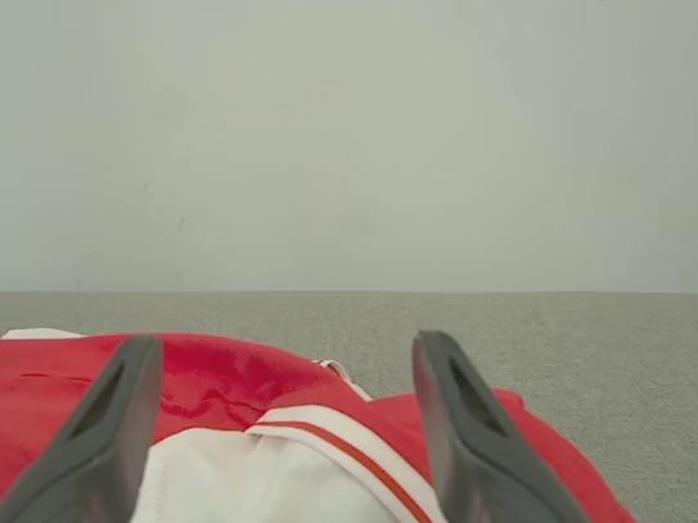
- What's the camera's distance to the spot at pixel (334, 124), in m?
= 0.622
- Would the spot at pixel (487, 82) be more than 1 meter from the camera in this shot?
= No.
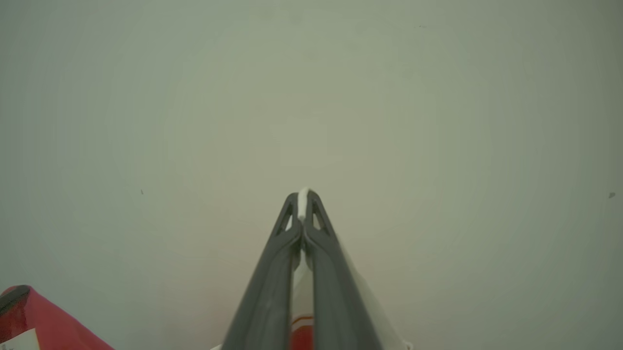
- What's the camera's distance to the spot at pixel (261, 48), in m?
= 0.406
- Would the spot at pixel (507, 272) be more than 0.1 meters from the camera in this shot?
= Yes.
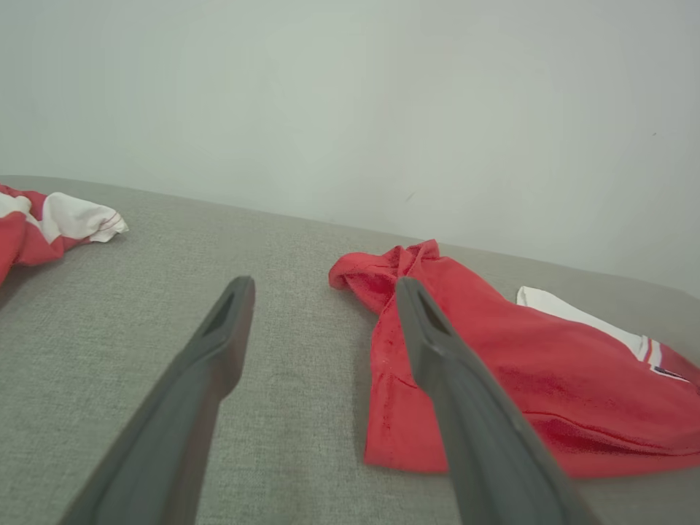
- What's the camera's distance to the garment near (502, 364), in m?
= 0.226
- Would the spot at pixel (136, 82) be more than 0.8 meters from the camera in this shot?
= No.
